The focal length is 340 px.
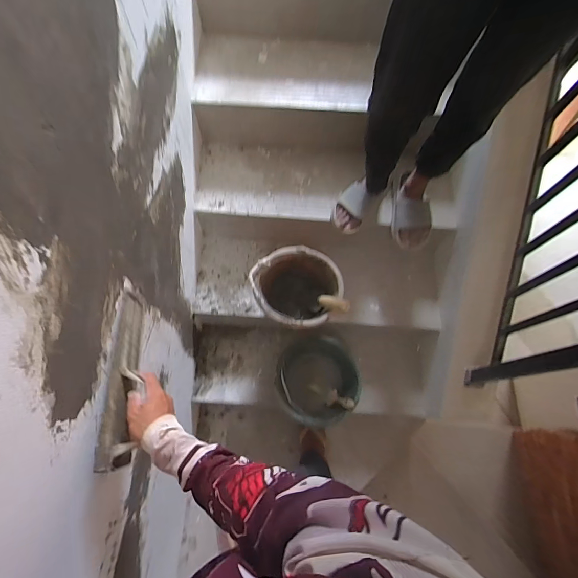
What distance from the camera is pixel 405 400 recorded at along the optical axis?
50.09 inches

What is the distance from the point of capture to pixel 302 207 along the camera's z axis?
1.10m

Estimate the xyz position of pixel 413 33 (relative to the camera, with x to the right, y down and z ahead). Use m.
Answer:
(0.208, -0.430, 0.585)

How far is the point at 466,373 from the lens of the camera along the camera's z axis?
1.08 meters

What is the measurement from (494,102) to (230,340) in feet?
3.36

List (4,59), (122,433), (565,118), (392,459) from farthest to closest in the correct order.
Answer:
(392,459), (565,118), (122,433), (4,59)

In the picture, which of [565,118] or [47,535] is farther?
[565,118]

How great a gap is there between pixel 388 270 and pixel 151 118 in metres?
0.82

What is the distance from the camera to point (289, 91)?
39.89 inches

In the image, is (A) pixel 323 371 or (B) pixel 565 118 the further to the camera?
(A) pixel 323 371

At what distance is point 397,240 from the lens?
107.6 cm

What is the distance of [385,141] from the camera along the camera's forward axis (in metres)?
0.78

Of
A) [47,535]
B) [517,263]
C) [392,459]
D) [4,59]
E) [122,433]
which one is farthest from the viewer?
[392,459]

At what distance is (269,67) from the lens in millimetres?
1054

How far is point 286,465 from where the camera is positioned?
54.16 inches

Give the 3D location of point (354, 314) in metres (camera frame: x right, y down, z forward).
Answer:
(0.233, 0.093, 1.261)

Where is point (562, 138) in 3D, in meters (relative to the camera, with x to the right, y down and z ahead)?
(0.637, -0.352, 0.837)

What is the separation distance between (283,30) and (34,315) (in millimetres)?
1093

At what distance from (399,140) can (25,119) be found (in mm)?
690

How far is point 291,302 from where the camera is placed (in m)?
1.14

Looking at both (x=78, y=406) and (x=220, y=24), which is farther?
(x=220, y=24)

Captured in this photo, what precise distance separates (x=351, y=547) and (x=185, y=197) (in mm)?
918

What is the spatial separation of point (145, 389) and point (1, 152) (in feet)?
1.29
